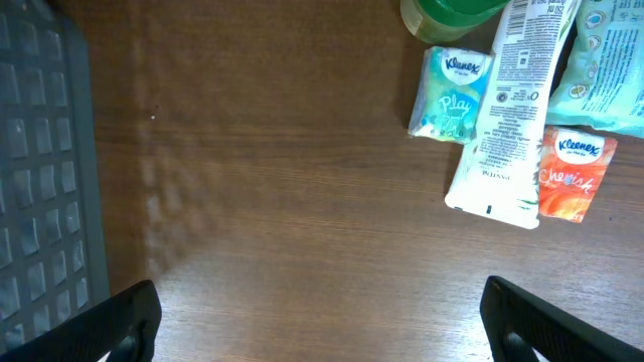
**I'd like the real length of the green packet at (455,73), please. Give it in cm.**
7.3 cm.

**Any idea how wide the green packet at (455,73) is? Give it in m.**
0.049 m.

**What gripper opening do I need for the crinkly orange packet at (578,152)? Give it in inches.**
1.8 in.

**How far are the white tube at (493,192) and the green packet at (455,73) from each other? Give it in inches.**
4.1 in.

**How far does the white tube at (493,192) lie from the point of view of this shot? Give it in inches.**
10.9 in.

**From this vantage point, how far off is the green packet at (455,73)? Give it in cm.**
26.1 cm.

